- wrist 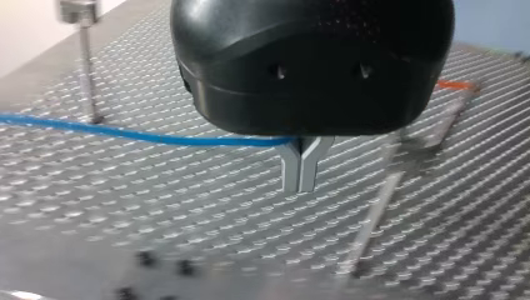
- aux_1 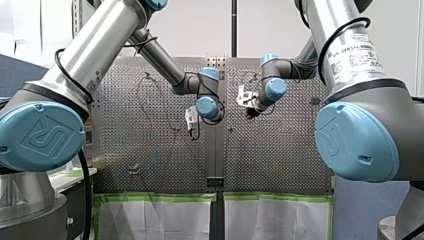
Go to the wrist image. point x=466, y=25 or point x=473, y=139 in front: point x=473, y=139
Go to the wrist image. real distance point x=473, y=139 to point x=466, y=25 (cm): 70.4
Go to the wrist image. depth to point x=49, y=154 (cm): 35.6
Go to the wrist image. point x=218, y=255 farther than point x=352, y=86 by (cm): 21.0
